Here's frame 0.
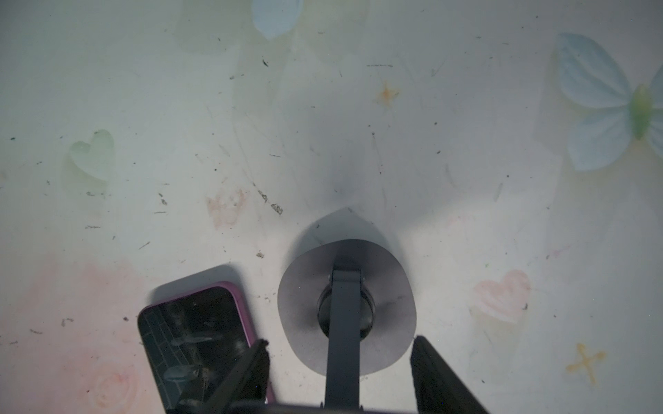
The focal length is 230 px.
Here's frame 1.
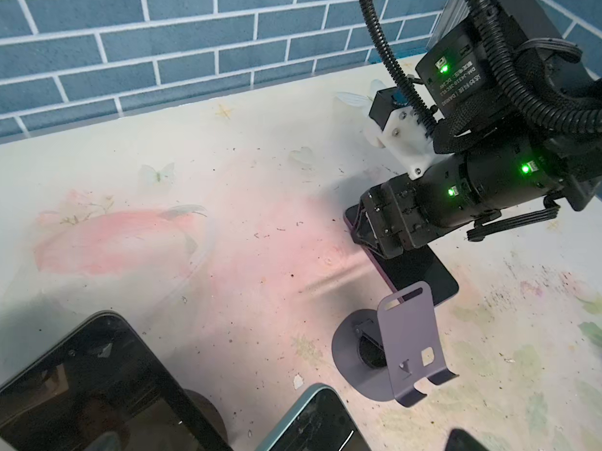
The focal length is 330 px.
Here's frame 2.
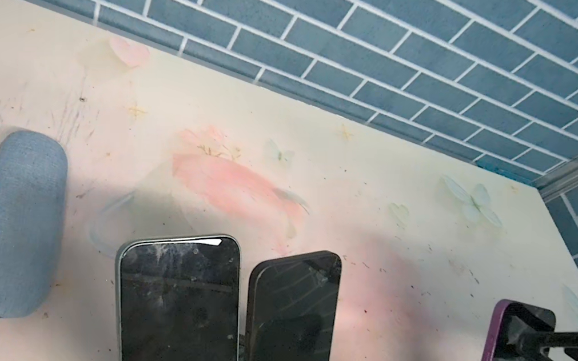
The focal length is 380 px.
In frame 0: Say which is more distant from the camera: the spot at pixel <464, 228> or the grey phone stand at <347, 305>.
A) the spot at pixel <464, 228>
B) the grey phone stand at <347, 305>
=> A) the spot at pixel <464, 228>
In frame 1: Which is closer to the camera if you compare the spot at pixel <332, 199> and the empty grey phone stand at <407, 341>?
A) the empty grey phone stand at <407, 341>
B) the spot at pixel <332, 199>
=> A) the empty grey phone stand at <407, 341>
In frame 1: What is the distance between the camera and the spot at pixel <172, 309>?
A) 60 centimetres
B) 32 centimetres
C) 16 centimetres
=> B) 32 centimetres
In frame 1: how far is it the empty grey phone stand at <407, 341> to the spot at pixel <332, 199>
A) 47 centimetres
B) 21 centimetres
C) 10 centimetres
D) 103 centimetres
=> B) 21 centimetres
